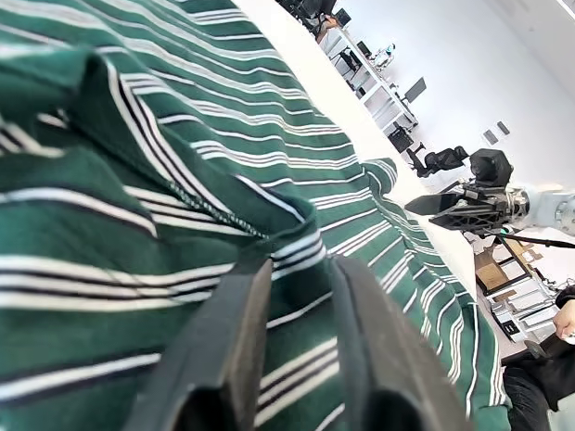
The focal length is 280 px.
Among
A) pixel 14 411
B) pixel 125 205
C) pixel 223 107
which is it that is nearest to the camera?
pixel 14 411

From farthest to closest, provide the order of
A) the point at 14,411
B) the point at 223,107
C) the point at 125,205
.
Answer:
the point at 223,107
the point at 125,205
the point at 14,411

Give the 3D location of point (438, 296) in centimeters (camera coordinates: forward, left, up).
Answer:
(27.4, -15.1, -8.1)

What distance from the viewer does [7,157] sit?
6.9cm

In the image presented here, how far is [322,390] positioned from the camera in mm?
112

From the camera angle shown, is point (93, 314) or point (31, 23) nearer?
point (93, 314)

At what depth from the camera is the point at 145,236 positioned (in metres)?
0.084

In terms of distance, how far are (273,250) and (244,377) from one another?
0.056m

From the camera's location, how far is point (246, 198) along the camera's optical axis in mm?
122

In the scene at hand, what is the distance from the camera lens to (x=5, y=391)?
0.057 meters

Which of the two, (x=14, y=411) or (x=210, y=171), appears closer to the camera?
(x=14, y=411)

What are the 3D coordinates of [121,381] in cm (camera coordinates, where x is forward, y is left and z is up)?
(6.4, 3.9, -3.9)

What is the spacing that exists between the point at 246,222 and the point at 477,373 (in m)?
0.262

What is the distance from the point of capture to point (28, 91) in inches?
2.99

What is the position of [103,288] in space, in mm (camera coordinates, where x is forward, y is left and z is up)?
(71, 46, -19)

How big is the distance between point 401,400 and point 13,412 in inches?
3.24

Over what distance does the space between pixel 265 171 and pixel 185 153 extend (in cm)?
7.8

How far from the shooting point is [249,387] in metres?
0.064

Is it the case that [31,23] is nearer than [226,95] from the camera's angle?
Yes

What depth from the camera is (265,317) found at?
0.269 feet

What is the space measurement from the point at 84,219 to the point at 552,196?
19.52 inches

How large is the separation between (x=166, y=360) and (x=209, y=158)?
119mm

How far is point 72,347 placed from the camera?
61 millimetres
